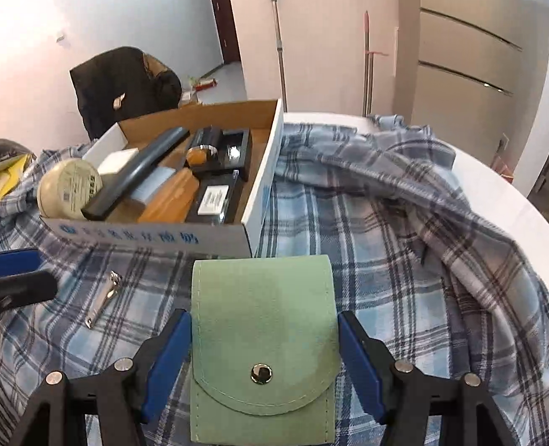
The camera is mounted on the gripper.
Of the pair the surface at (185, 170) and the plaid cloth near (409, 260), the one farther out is the surface at (185, 170).
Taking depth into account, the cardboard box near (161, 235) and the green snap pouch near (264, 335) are 11 cm apart.
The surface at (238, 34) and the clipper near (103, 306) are 165 cm apart.
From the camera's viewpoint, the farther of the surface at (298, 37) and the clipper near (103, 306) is the surface at (298, 37).
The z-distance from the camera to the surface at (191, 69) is 293 cm.
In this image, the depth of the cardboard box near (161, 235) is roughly 17 cm.
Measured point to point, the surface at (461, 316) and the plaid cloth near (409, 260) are 6 cm apart.
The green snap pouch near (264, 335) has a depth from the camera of 11 cm.
